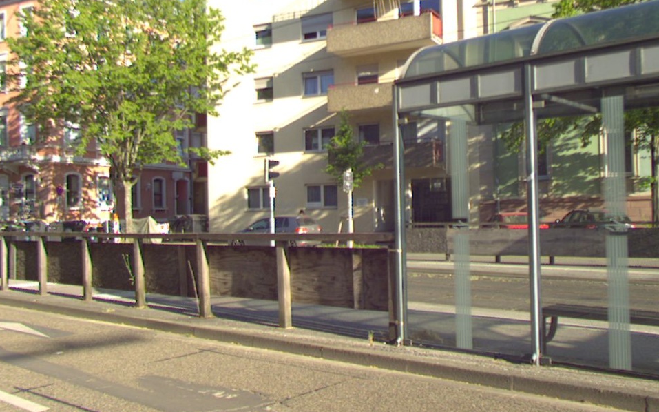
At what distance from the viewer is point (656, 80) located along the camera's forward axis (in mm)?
6527

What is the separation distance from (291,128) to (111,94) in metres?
8.86

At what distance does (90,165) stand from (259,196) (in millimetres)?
15090

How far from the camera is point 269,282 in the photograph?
8023 mm

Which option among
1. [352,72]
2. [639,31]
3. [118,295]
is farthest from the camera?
[352,72]

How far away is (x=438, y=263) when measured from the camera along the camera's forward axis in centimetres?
1756

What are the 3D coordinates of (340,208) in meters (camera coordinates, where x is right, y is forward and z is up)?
(0.56, 33.57, -0.10)

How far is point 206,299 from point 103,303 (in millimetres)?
1458

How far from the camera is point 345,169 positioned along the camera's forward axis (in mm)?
29460

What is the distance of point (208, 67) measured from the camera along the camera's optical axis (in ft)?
118

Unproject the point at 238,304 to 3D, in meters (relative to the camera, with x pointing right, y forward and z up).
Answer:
(-1.25, 9.45, -1.31)

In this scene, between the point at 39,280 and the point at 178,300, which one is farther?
the point at 39,280

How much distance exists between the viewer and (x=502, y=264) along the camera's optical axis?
16714 millimetres

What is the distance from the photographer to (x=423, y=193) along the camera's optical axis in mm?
38437

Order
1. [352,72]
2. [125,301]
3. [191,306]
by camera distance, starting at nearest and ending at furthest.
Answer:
[191,306]
[125,301]
[352,72]

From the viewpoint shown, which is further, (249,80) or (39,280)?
(249,80)

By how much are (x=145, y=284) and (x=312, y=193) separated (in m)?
25.3

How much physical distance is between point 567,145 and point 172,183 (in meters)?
31.5

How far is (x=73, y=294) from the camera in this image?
36.6ft

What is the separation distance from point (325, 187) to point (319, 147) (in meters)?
1.96

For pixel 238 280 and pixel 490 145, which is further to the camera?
pixel 490 145

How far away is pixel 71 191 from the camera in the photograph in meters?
43.8

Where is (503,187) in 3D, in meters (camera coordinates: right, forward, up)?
(7.61, 29.99, 0.79)
